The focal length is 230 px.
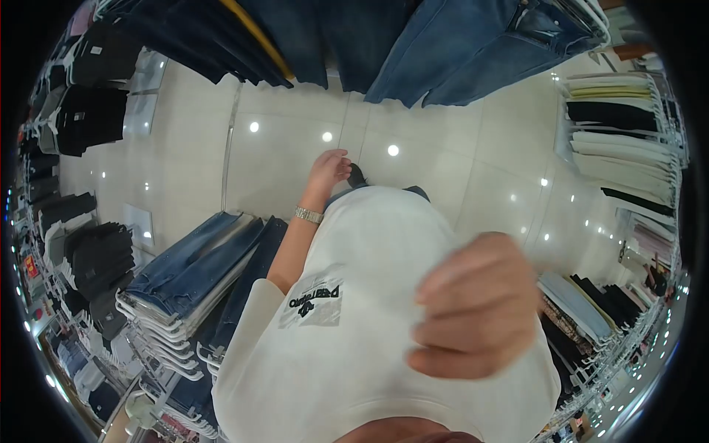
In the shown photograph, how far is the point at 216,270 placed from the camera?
0.78m

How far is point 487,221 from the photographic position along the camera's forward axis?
1.44 metres

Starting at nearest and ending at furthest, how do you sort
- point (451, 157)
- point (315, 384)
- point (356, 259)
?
point (315, 384) → point (356, 259) → point (451, 157)

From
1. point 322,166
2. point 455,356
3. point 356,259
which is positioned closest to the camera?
point 455,356

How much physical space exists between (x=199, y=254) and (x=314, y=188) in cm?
75.4

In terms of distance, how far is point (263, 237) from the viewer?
1135 mm

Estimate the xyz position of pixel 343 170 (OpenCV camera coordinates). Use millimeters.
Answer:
(-23, -112, 531)

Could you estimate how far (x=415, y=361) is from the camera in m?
0.10

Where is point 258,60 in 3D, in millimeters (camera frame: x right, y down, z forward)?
(-406, -673, 734)

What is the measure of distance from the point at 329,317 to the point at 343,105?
148.2cm

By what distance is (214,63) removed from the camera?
67.8 centimetres

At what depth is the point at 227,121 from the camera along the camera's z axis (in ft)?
4.42

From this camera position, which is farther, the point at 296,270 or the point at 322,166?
the point at 322,166

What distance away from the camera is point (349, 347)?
189 millimetres

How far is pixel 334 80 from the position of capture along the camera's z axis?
3.778 ft

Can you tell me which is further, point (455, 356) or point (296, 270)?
point (296, 270)

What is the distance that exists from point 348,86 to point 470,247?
3.643 feet

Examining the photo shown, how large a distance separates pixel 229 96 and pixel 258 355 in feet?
5.57

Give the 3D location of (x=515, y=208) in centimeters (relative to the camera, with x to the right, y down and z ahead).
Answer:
(129.7, -7.1, 146.8)

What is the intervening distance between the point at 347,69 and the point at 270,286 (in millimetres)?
878

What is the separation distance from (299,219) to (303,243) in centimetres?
5.1

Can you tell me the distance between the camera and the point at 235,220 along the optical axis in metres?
1.30
